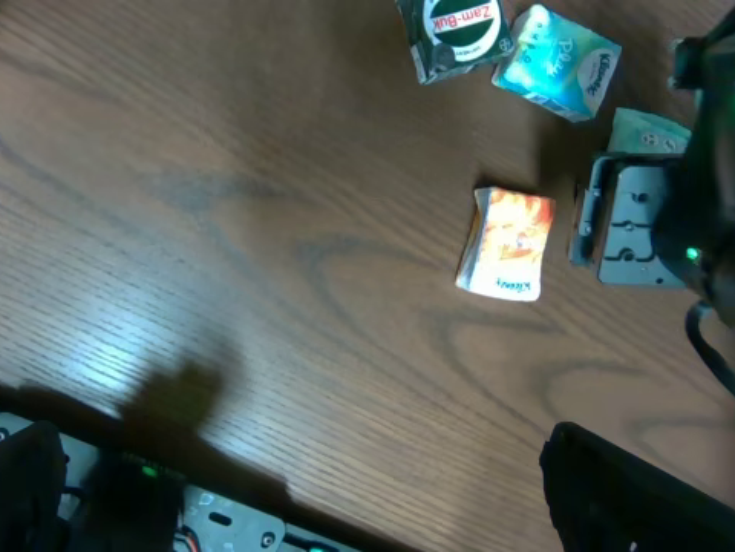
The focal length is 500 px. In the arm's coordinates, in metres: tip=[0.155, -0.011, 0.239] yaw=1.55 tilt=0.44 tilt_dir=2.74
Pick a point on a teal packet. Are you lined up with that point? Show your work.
Teal packet: at (559, 68)
Where the gripper would land: (234, 306)
Error right in the picture ≈ 0.219 m
Error up in the picture ≈ 0.165 m
Picture right, in the arm's axes = (cos(yaw), sin(yaw)) = (cos(1.55), sin(1.55)) = (0.021, 1.000)
Picture up, in the arm's axes = (-sin(yaw), cos(yaw)) = (-1.000, 0.021)
Move = error right × picture right + error up × picture up = 0.219 × (0.021, 1.000) + 0.165 × (-1.000, 0.021) = (-0.160, 0.222) m
Goal = tip + move = (0.155, -0.011) + (-0.160, 0.222) = (-0.005, 0.211) m
Distance to move = √((-0.160)² + 0.222²) = 0.274 m
Lined up (within 0.02 m)? 0.274 ≥ 0.02, so no
